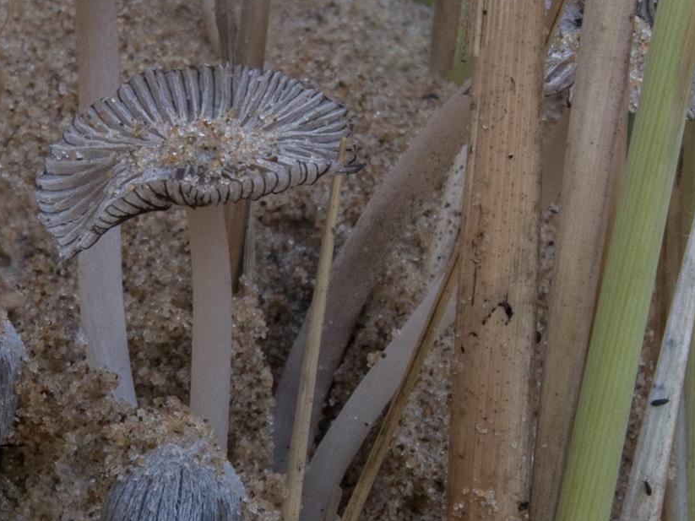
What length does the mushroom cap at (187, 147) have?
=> About 19mm
